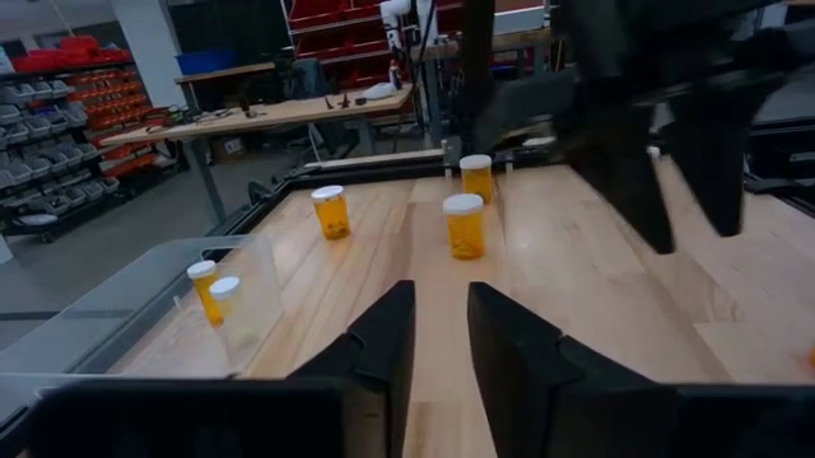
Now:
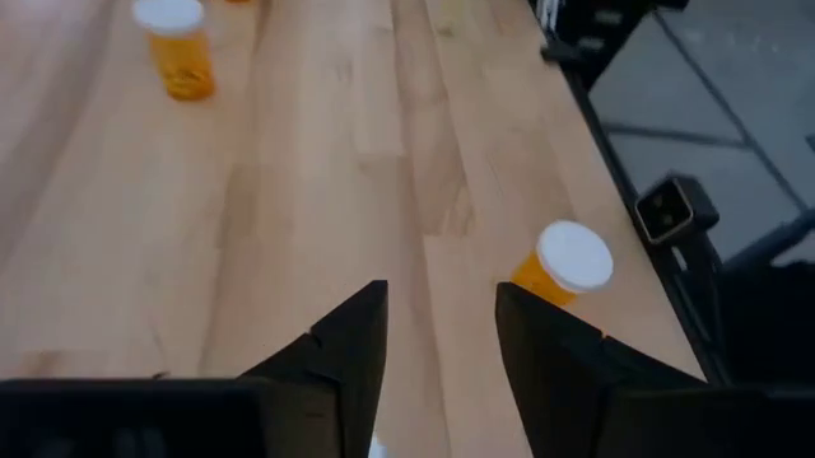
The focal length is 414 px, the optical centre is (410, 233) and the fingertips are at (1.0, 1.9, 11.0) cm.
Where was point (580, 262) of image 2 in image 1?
out of view
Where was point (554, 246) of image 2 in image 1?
out of view
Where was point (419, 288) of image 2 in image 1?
[707, 359]
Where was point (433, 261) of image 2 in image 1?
[712, 340]
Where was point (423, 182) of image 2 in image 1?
[673, 288]
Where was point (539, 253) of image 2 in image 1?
out of view
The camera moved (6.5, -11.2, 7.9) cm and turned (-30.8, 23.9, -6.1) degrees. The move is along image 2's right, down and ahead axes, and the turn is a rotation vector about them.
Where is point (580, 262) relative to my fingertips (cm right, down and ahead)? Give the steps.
In image 1: out of view, so can't triangulate
Depth ≈ 24.1 cm
Right of the camera = (x - centre x) × depth / focal length = (580 - 410) × 24.1 / 414 = 9.9 cm
Down from the camera = (y - centre y) × depth / focal length = (262 - 233) × 24.1 / 414 = 1.7 cm
Offset = (right, down, depth) - fingertips = (9.9, 1.7, 24.1) - (1.0, 1.9, 11.0) = (8.9, -0.2, 13.1) cm
If I closed now, would that point be between the fingertips? no
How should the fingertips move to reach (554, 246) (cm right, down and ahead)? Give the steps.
In image 1: out of view, so can't triangulate
Depth ≈ 24.5 cm
Right of the camera = (x - centre x) × depth / focal length = (554 - 410) × 24.5 / 414 = 8.5 cm
Down from the camera = (y - centre y) × depth / focal length = (246 - 233) × 24.5 / 414 = 0.8 cm
Offset = (right, down, depth) - fingertips = (8.5, 0.8, 24.5) - (1.0, 1.9, 11.0) = (7.5, -1.1, 13.5) cm
If I closed now, would that point be between the fingertips? no
